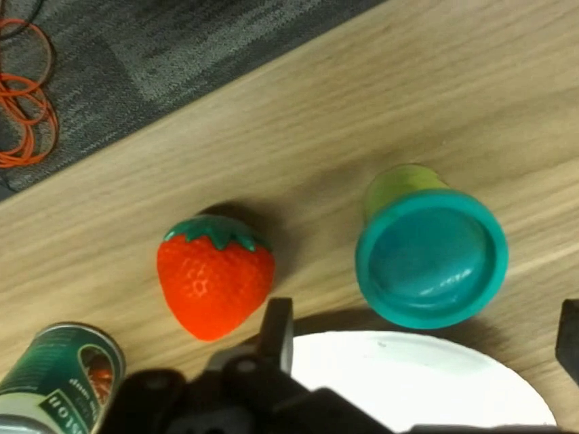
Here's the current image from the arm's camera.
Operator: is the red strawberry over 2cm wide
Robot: Yes.
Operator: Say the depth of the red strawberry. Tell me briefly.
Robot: About 18.4cm.
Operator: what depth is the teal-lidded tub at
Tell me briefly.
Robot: Maybe 17.1cm.
